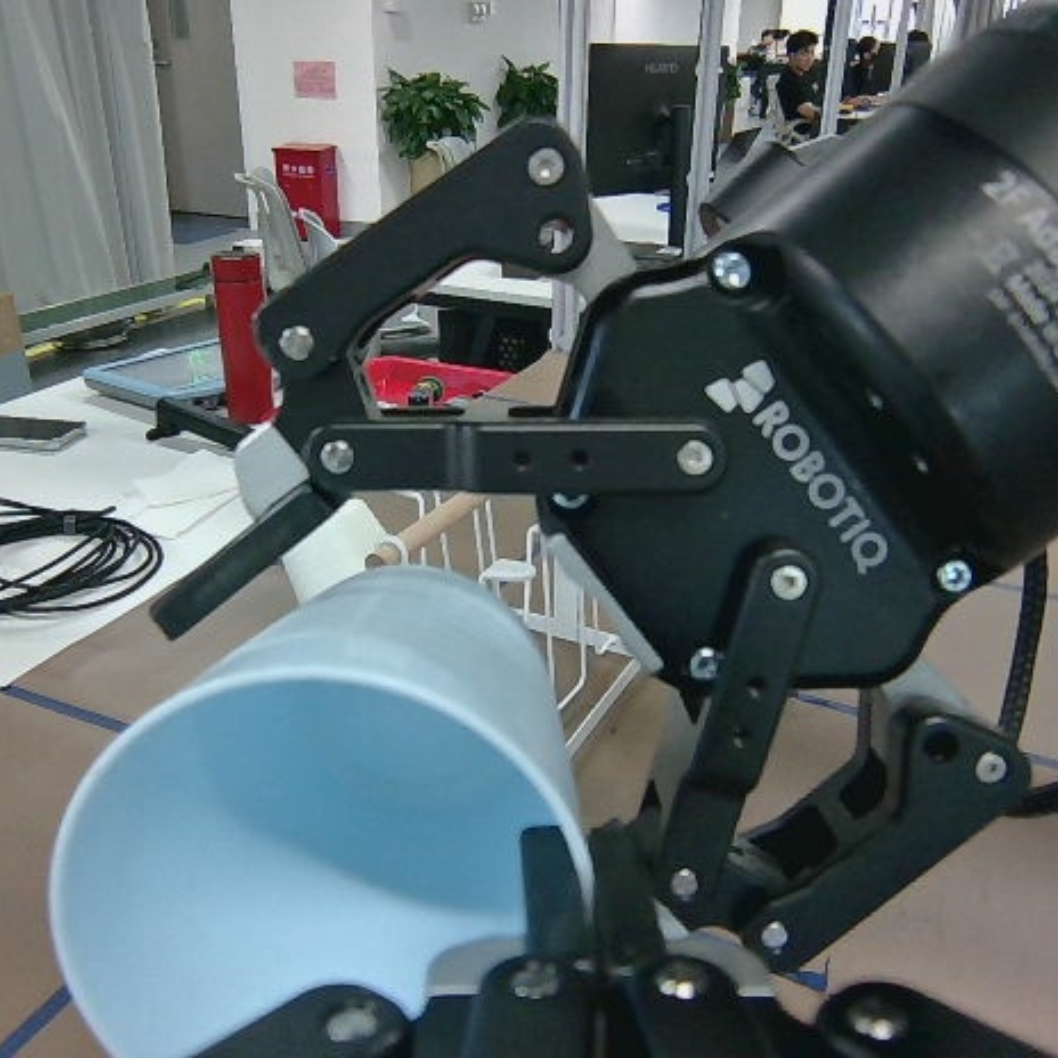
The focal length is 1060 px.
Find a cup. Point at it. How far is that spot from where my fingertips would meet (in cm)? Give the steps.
Where the fingertips would meet: pixel (596, 894), depth ≈ 16.0 cm
Cup: pixel (308, 824), depth ≈ 21.1 cm
Ahead = object depth - fingertip depth = 21.1 - 16.0 = 5.1 cm
Right of the fingertips ≈ -5.3 cm
Down from the fingertips ≈ 0.4 cm
Total distance = sqrt(ahead^2 + right^2 + down^2) = sqrt(5.1^2 + (-5.3)^2 + 0.4^2) = 7.4 cm
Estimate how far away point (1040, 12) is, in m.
0.161
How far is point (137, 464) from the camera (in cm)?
128.6
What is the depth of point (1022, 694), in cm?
25.8
